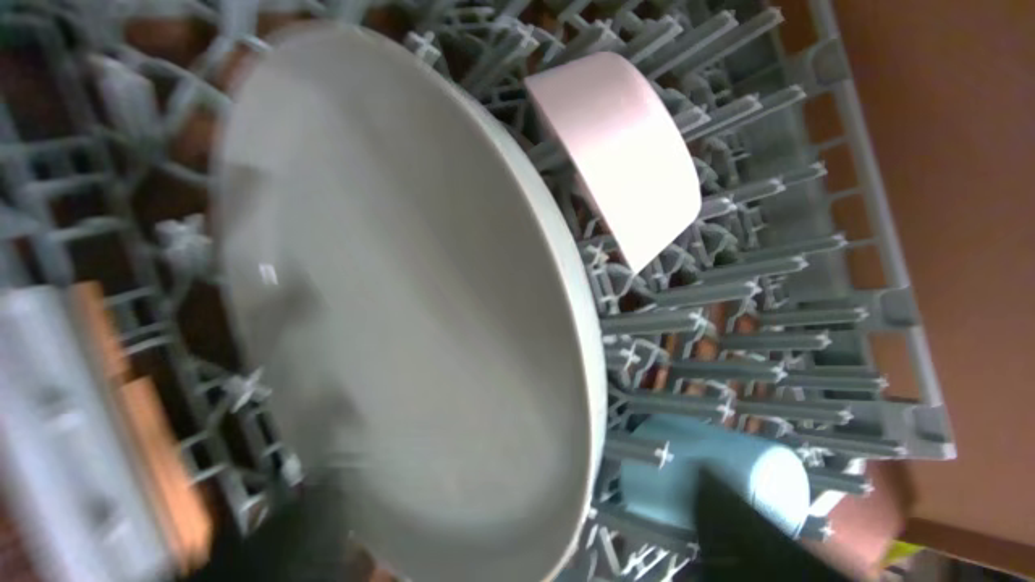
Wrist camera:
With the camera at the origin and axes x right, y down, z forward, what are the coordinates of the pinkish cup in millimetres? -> 49, -63, 232
